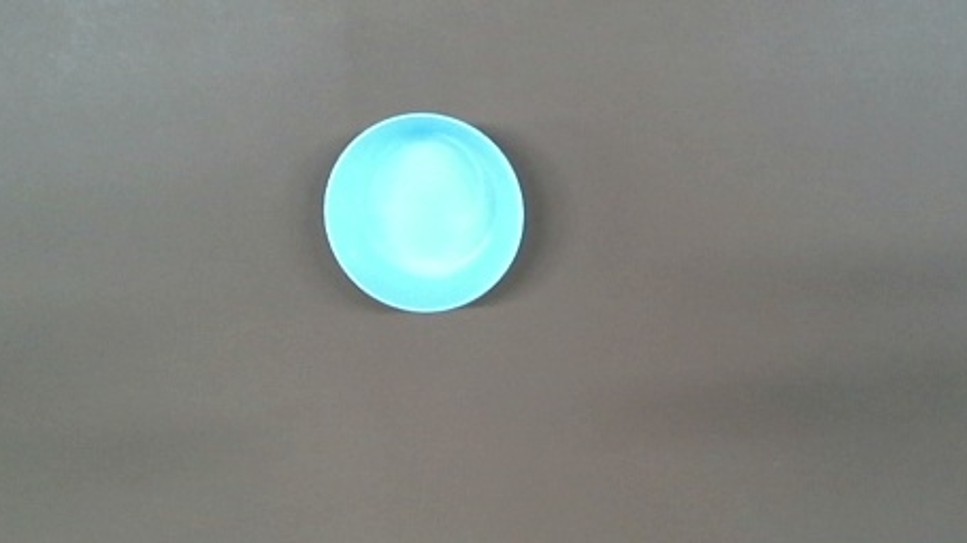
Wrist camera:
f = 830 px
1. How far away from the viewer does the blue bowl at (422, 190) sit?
Around 20.9 in.
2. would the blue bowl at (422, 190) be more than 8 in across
No.
